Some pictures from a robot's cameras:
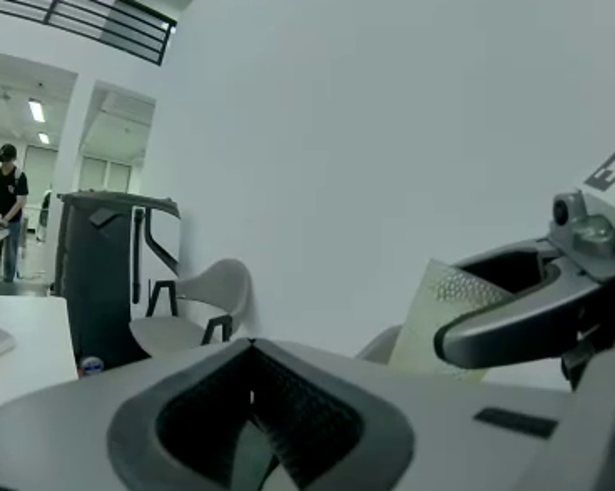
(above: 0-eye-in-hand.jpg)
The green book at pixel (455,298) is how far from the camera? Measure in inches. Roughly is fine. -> Around 7 inches.
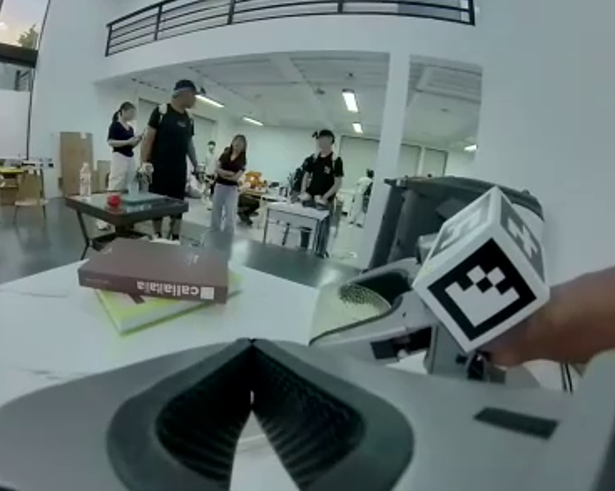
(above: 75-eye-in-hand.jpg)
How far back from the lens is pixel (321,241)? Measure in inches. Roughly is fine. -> I'd estimate 136 inches.
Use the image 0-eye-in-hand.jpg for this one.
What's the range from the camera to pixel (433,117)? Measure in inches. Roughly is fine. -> Estimated at 30 inches.
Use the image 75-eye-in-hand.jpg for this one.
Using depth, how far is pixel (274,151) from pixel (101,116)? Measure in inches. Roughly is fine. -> I get 156 inches.
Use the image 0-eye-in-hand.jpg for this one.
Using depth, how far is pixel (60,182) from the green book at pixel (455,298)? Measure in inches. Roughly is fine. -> Somewhere around 118 inches.
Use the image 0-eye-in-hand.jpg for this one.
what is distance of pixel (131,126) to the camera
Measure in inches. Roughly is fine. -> Its depth is about 134 inches.
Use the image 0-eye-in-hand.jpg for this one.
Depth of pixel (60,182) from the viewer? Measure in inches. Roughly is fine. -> It's 67 inches away.
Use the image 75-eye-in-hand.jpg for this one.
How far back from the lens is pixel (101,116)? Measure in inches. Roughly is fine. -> Its depth is about 149 inches.
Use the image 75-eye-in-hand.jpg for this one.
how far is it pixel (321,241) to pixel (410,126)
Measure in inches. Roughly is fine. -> ~135 inches
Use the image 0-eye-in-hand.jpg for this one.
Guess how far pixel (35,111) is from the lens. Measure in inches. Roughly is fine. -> Roughly 81 inches.
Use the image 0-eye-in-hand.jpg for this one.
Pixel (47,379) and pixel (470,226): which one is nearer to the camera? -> Pixel (47,379) is closer to the camera.
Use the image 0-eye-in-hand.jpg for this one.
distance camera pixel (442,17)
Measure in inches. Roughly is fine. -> Maybe 28 inches.
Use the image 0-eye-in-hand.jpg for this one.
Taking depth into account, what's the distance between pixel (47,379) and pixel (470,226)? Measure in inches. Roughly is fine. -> ~40 inches
